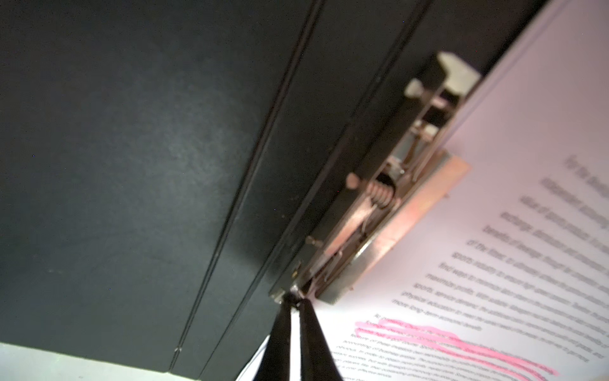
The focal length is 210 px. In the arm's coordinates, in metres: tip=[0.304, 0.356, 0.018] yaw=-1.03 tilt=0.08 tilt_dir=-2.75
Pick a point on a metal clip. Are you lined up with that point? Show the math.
Metal clip: at (389, 211)
Where the gripper would land: (292, 300)
Gap right in the image ≈ 0.031 m
Gap up in the image ≈ 0.053 m
Image right, in the arm's axes = (cos(yaw), sin(yaw)) = (cos(-1.03), sin(-1.03)) = (0.515, -0.857)
Image up, in the arm's axes = (-sin(yaw), cos(yaw)) = (0.857, 0.515)
Move = gap right · image right + gap up · image up = 0.031 · (0.515, -0.857) + 0.053 · (0.857, 0.515) = (0.061, 0.001) m
Target = tip + move = (0.304, 0.356) + (0.061, 0.001) = (0.365, 0.357) m
Distance to move = √(0.061² + 0.001²) = 0.061 m
Lined up (within 0.02 m)? 0.061 ≥ 0.02, so no
